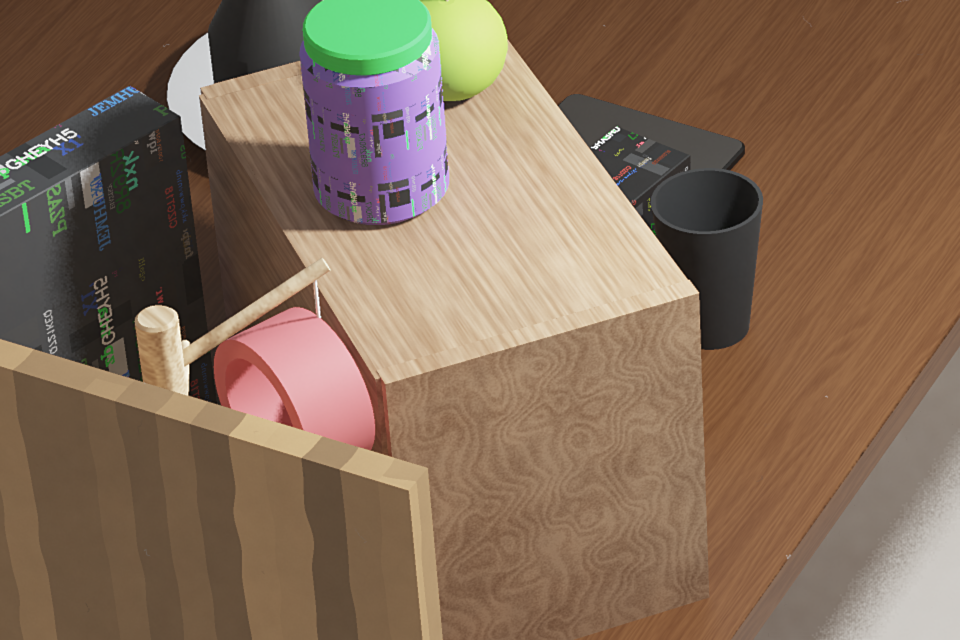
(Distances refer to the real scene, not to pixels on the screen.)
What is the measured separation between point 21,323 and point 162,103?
1.846 ft

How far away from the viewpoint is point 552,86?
312.4 cm

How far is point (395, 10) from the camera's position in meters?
2.531

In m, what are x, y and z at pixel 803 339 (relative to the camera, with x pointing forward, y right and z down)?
(2.855, 0.226, 0.014)

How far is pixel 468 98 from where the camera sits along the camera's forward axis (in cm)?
267.9

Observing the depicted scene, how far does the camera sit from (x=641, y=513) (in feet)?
8.468

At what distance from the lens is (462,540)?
8.322 feet

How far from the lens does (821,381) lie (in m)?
2.817

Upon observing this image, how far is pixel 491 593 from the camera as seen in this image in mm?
2571

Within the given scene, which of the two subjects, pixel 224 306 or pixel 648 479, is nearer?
pixel 648 479

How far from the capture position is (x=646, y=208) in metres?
2.897

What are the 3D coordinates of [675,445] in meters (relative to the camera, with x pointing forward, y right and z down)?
(2.559, 0.123, 0.079)

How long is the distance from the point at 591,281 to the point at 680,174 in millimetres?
338

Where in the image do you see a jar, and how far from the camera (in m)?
[374,109], 2.511 m

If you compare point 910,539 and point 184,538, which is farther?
point 910,539

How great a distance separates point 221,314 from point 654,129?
37.1 centimetres

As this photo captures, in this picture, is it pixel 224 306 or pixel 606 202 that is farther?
pixel 224 306

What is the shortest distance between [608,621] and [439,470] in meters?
0.195
